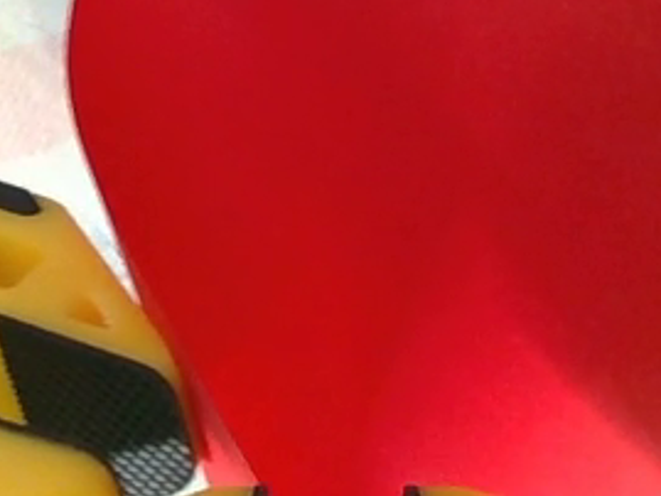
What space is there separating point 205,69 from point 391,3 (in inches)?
1.65

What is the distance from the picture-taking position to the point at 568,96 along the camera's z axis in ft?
0.292

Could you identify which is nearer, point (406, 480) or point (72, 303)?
point (72, 303)

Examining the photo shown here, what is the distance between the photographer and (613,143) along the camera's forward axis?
0.286 ft

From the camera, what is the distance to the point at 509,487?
12.0cm

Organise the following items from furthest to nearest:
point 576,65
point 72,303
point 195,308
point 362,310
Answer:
point 195,308, point 362,310, point 72,303, point 576,65

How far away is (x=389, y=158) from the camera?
0.378 feet

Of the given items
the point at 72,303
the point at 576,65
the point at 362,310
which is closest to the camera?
the point at 576,65

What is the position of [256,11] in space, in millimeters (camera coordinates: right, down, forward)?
(-10, -31, 126)

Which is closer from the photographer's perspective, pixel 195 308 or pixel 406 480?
pixel 406 480

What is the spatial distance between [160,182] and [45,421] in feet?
0.177

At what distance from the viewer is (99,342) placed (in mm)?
104

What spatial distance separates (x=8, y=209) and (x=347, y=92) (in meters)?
0.046

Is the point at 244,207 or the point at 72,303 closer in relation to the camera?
the point at 72,303

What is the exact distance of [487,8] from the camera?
9.3cm

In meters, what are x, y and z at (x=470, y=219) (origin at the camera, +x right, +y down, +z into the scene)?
(0.016, -0.003, 0.108)

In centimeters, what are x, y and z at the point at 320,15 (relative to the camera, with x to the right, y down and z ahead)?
(-0.1, -2.8, 11.6)

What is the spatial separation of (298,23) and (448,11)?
0.091 feet

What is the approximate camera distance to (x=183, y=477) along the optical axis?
0.110m

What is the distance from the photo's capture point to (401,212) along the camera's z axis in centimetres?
11.7

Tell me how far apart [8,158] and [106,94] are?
0.130 m

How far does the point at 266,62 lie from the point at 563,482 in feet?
0.211

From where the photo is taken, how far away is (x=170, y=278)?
158 mm
